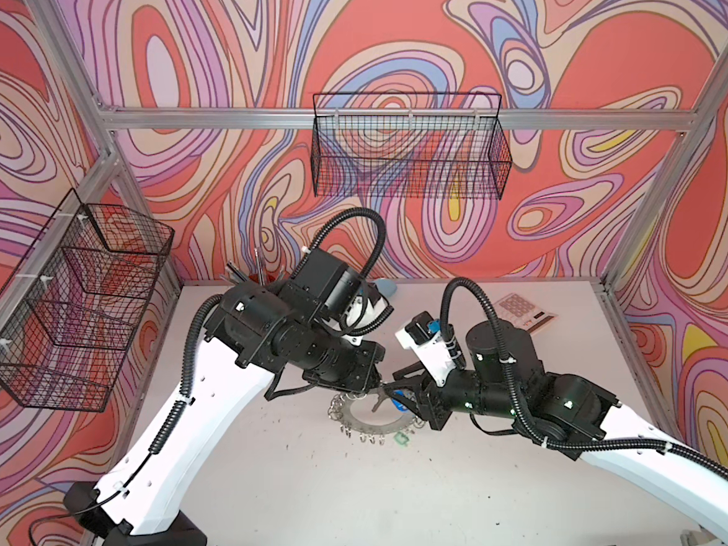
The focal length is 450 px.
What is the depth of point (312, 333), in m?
0.461
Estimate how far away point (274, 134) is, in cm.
98.0
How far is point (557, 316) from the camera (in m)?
1.126
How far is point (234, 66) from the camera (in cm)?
87.4
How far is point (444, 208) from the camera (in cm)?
112.9
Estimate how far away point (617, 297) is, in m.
1.276
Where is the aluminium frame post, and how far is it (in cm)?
(141, 205), 105.8 cm
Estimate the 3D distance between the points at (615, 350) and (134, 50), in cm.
120.7
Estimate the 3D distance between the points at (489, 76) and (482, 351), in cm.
66.0
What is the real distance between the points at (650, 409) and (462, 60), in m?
0.842
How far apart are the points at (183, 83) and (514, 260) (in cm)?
87.8
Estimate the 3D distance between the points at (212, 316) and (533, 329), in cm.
85.3
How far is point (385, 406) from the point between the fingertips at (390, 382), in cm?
3.7
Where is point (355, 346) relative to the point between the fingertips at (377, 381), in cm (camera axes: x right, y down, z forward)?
-2.8, -5.5, -8.2
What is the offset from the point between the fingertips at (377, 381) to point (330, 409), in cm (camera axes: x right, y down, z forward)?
-7.3, 5.0, 5.4
